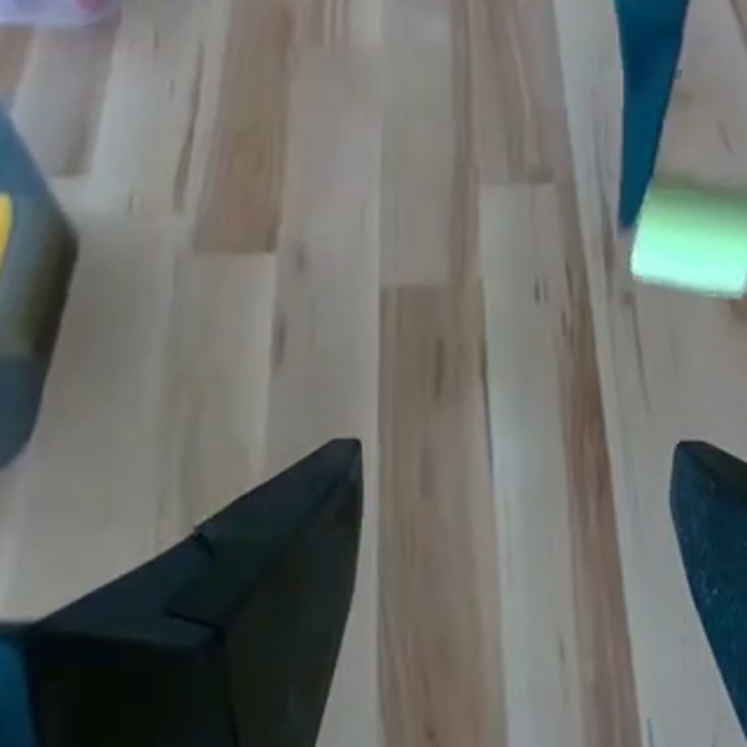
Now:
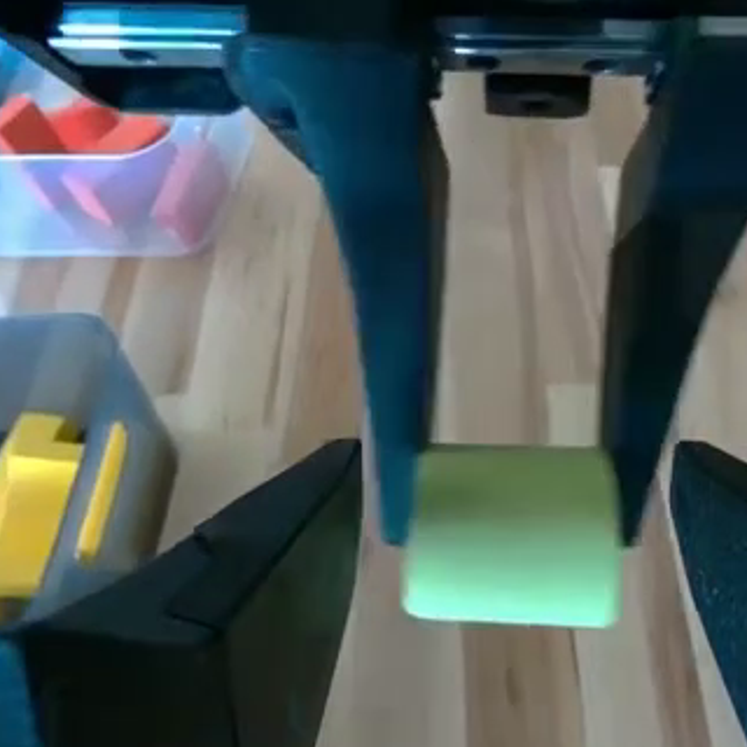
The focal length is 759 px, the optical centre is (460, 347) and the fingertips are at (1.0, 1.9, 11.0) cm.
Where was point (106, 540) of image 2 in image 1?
out of view
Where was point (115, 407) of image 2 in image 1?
[0, 178]
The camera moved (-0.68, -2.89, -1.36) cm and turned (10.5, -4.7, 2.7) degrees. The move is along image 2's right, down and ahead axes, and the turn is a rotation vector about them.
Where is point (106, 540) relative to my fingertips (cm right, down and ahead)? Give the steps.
In image 1: out of view, so can't triangulate
Depth ~ 28.4 cm
Right of the camera ~ -13.4 cm
Down from the camera ~ 7.3 cm
From the fingertips = (right, down, depth) - fingertips = (-13.4, 7.3, 28.4) - (1.0, 1.9, 11.0) = (-14.4, 5.4, 17.4) cm
Between the fingers? no
